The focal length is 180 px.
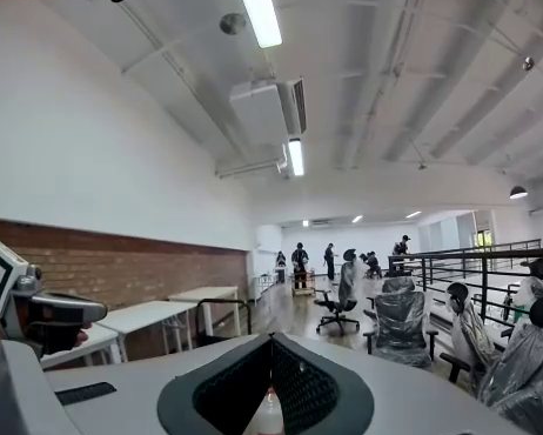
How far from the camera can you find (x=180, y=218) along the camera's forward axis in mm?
2095

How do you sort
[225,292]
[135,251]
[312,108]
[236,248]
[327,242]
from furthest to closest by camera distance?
[327,242] → [236,248] → [312,108] → [225,292] → [135,251]

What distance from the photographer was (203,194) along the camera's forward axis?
2.713 meters

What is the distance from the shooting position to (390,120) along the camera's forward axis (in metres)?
2.880

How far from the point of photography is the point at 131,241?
4.840ft

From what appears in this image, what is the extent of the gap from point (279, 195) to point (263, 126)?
2.671 metres

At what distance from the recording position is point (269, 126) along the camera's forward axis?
2131 millimetres

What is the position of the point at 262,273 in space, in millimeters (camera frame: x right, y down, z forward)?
(-263, 1658, 5090)

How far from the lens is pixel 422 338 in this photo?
107.1cm

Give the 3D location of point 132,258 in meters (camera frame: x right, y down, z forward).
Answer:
(-1.373, 0.350, 1.446)

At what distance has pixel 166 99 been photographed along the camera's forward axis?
183.1 cm

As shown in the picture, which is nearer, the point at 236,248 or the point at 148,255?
the point at 148,255

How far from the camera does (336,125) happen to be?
118.61 inches

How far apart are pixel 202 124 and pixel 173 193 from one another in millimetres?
1124

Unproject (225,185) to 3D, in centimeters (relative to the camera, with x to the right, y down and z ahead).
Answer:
(-91.5, -65.6, 349.7)

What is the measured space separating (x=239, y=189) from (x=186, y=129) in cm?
199.7

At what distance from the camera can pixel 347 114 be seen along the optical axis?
2736 millimetres

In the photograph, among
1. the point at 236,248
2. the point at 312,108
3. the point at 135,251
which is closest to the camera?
the point at 135,251

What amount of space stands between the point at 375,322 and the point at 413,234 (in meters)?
4.026

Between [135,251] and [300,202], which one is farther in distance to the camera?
[300,202]

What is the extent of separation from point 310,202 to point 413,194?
264.4 cm

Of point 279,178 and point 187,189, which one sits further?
point 279,178

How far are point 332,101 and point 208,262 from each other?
3224 millimetres
